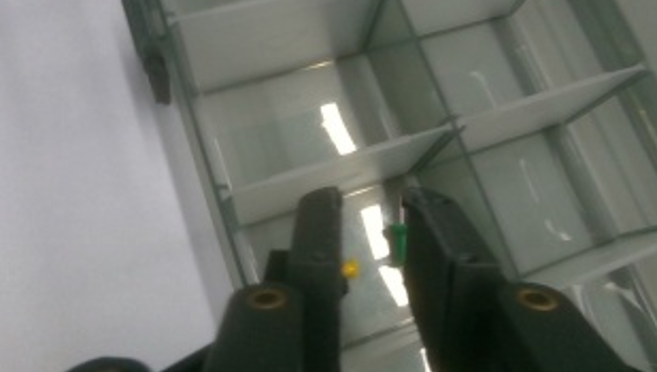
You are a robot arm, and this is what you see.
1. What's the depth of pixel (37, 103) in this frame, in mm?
153mm.
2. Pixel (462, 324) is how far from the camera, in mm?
69mm.
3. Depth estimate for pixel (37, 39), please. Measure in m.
0.158m.
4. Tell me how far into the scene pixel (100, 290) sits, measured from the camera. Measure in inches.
5.5in.
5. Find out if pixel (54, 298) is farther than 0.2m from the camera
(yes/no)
No.
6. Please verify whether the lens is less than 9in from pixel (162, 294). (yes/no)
Yes.
